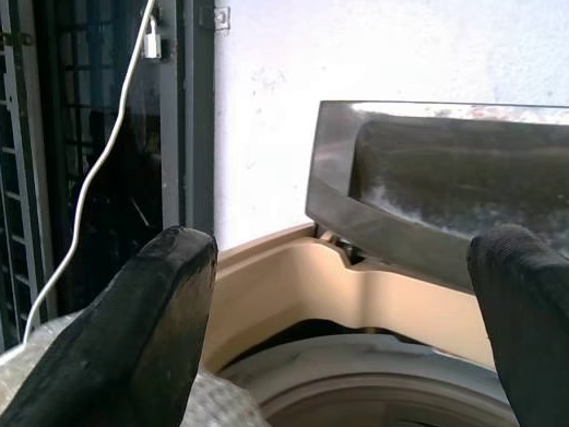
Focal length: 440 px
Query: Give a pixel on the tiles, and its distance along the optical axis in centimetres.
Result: not in view
Query: Taking depth into account, what's the distance between the lid @ (484, 179) and point (363, 49)? I need it in centimetres.
Result: about 33.0 centimeters
